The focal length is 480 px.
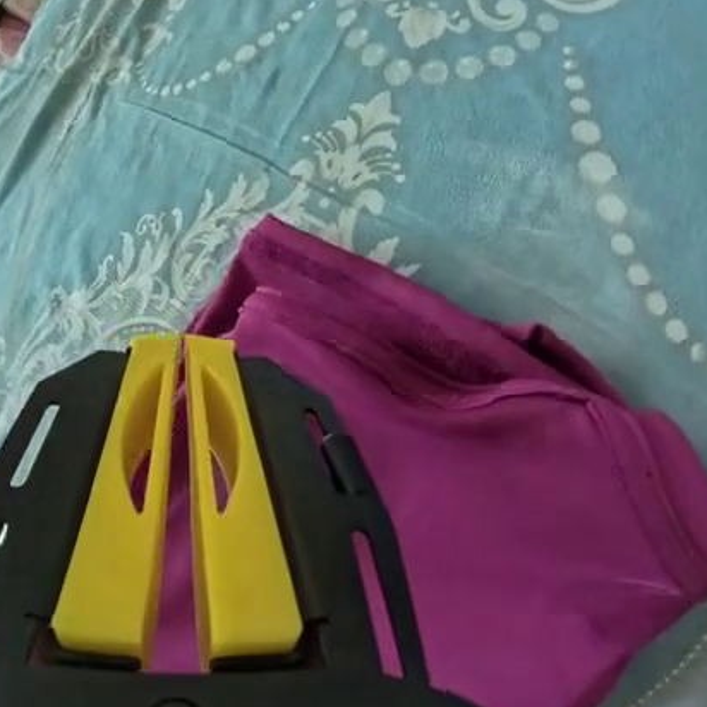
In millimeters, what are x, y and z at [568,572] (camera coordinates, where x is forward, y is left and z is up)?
(202, -103, -94)

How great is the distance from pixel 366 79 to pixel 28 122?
0.438 meters

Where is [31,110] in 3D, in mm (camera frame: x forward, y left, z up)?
(459, 378, 315)

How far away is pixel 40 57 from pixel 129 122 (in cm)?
30.5

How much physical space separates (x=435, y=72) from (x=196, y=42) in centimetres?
24.3

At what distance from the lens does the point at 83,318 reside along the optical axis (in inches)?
13.54

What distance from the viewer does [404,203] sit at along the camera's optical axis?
0.930ft

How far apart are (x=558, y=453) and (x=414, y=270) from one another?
123mm

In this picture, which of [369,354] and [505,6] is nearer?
[369,354]

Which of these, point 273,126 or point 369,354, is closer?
point 369,354

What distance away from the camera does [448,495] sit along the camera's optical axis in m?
0.215

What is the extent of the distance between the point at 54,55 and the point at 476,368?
2.100ft

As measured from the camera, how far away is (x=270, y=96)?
0.336m

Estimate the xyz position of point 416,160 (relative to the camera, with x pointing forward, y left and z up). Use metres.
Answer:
(0.287, -0.043, 0.115)

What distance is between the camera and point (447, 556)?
0.211m

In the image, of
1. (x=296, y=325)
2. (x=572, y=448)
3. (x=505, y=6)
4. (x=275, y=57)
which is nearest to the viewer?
(x=572, y=448)

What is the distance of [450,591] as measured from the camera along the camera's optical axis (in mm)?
209

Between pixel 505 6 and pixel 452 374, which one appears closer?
pixel 452 374

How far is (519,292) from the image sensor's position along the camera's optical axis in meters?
0.252

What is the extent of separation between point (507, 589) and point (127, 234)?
0.355 meters

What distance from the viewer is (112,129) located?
1.291ft

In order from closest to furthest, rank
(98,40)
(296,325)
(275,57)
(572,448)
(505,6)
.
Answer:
(572,448)
(296,325)
(505,6)
(275,57)
(98,40)

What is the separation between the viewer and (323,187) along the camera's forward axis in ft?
0.994
